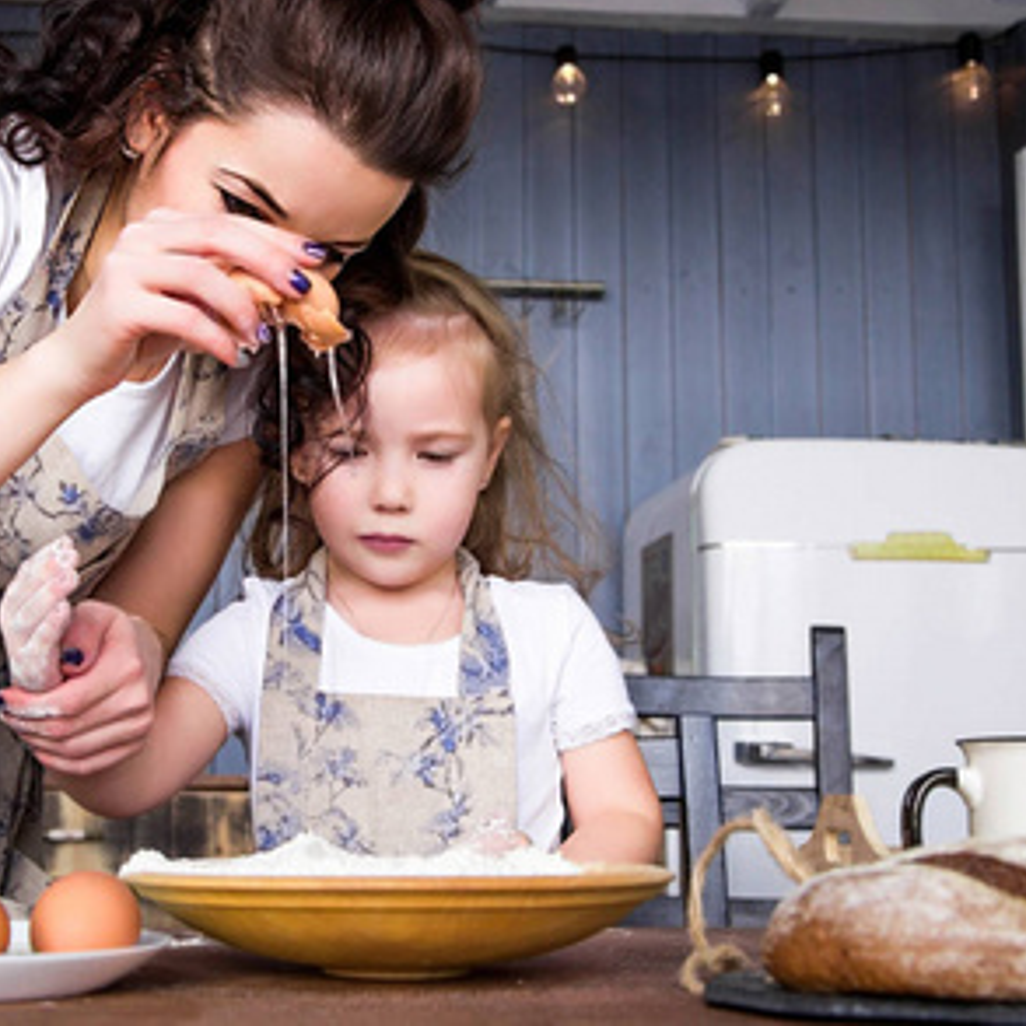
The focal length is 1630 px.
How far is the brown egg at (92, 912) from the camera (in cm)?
76.2
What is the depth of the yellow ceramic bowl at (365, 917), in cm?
70.8
